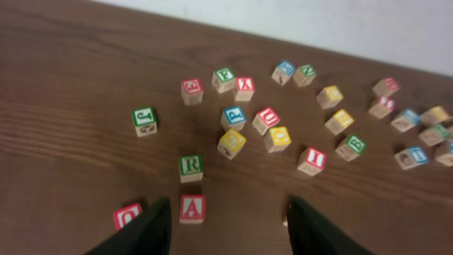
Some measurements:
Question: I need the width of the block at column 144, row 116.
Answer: 3.1cm.

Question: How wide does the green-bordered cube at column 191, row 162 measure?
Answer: 3.0cm.

